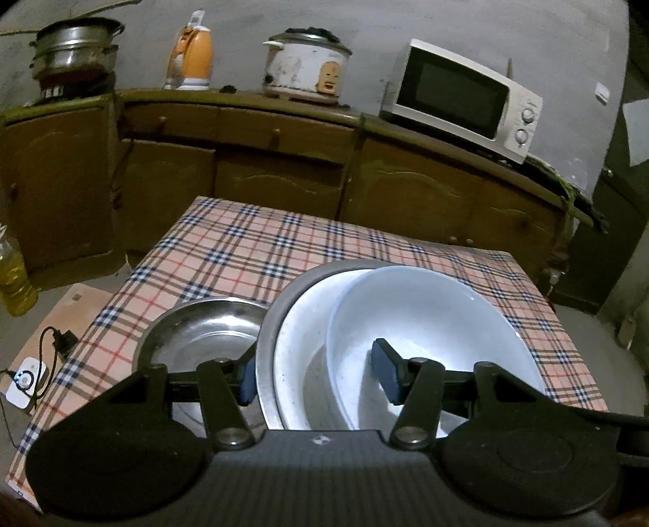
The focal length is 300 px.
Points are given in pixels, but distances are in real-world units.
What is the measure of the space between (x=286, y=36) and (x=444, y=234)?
76.8cm

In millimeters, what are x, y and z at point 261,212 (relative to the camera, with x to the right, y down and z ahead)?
(-147, -150, 690)

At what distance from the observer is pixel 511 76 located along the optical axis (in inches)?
34.70

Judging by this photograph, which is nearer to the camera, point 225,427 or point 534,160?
point 225,427

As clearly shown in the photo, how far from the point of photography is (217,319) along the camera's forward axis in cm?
38.4

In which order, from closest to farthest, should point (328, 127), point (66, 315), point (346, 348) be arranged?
point (346, 348)
point (66, 315)
point (328, 127)

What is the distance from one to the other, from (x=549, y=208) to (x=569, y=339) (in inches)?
16.84

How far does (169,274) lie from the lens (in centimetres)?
44.0

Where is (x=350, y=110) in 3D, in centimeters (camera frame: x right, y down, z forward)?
(8.7, -52.5, 85.3)

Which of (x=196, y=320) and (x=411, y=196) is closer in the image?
(x=196, y=320)

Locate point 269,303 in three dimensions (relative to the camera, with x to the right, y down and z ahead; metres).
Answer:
(-0.082, 0.041, 0.452)

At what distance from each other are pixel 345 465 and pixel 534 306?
2.573 feet

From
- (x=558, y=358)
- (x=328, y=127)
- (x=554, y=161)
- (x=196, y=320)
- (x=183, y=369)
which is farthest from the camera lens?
(x=554, y=161)

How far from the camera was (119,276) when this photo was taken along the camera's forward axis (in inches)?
38.60

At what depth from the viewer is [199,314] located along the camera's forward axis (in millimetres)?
377

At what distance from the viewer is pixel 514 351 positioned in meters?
0.148

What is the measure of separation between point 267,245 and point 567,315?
198.9 cm

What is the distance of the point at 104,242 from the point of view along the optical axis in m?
0.903

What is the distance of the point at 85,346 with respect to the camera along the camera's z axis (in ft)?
0.936

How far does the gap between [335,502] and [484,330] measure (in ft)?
0.508

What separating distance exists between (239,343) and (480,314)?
0.980 feet

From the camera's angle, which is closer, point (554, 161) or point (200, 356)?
point (200, 356)

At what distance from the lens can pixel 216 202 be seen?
0.683 metres
